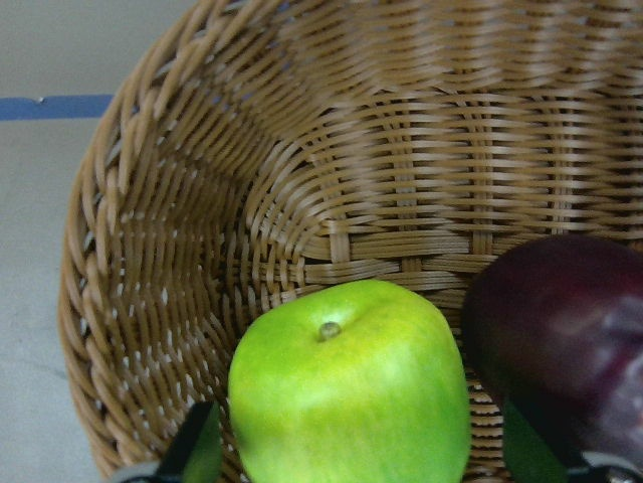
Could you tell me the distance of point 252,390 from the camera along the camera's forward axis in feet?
0.488

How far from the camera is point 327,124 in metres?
0.201

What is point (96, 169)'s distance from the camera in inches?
5.67

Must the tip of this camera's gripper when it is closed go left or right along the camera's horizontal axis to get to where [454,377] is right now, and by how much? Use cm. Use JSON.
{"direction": "right", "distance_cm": 3.1}

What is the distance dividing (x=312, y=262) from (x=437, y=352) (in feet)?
0.248

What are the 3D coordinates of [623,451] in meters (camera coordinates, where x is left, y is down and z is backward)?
(-0.082, 0.057, -0.126)

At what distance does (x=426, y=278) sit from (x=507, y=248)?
0.123 ft

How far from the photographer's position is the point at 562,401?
0.136 m

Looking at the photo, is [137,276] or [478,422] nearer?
[137,276]

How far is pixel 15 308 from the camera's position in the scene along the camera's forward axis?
0.699 ft

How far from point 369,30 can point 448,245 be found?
94 mm

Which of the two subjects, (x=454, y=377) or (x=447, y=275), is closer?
(x=454, y=377)

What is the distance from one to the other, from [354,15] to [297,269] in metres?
0.103

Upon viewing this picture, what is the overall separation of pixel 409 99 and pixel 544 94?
5.7cm

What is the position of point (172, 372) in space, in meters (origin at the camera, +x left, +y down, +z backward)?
(0.057, 0.050, -0.177)

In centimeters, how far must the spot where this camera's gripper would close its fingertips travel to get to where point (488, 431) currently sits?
8.6

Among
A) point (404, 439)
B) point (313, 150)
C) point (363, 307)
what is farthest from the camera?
point (313, 150)

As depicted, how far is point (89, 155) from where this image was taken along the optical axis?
0.472ft

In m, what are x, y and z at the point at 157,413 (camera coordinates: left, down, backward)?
(0.059, 0.061, -0.166)

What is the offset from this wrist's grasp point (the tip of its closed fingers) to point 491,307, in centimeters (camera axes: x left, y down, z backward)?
(-4.7, -3.5, -0.4)

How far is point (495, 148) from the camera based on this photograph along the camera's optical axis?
199 millimetres

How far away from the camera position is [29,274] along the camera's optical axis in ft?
0.694

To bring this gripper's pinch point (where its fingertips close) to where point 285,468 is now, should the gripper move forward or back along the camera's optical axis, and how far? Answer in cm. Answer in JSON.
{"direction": "back", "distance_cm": 2.0}

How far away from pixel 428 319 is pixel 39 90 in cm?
19.0

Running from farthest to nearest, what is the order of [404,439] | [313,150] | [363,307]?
[313,150], [363,307], [404,439]

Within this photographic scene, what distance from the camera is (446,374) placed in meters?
0.151
